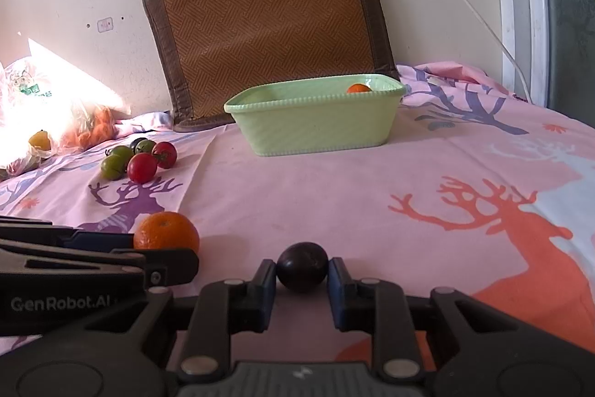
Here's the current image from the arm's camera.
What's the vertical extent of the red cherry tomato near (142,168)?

2.2 centimeters

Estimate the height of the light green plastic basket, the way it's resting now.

5.3 centimeters

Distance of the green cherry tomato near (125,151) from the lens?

34.7 centimeters

